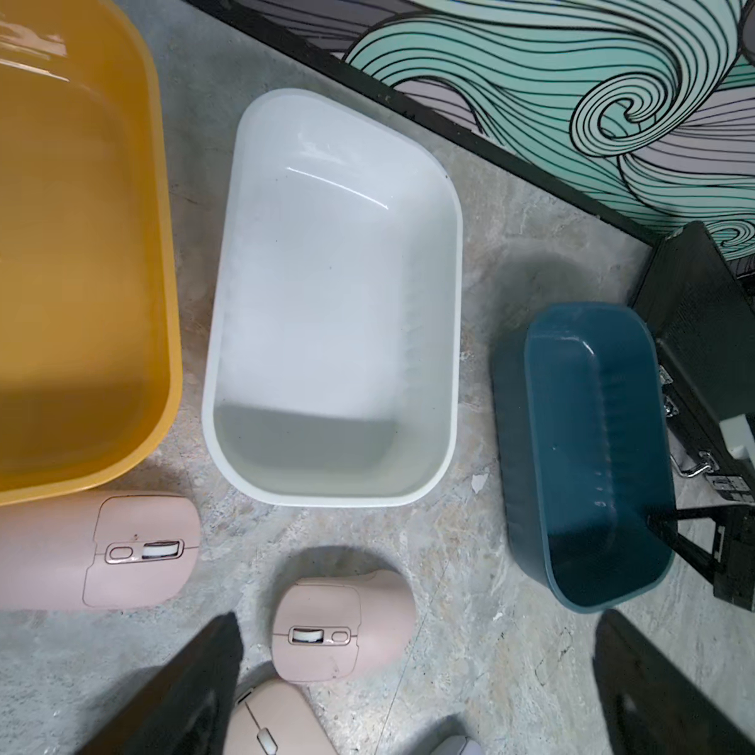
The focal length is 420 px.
- How far away from the viewer does the white bin near (330, 391) sit, in centimetres?
- 32.2 cm
- How much should the hand move in the plane at right angles to the fingers to point right at the yellow bin near (3, 350), in centimetres?
- 22.3 cm to the left, 0.1 cm up
- Moving forward 20 cm along where it's aimed, does the hand stay short of the yellow bin near (3, 350)? (Y/N)
- N
- Which way is the white bin near (330, 391) from the gripper, left or right?
- left
